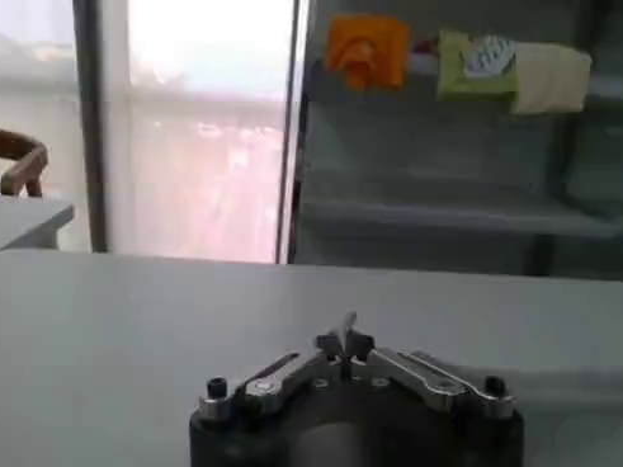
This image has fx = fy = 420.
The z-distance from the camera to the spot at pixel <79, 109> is 148.2 cm.
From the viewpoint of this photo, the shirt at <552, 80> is 98.7 cm away.
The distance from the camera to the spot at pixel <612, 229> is 113.0 cm.
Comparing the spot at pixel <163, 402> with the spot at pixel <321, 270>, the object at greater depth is the spot at pixel <321, 270>.
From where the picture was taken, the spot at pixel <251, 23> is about 141.0 cm away.
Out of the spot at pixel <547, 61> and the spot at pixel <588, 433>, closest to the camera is the spot at pixel <588, 433>.
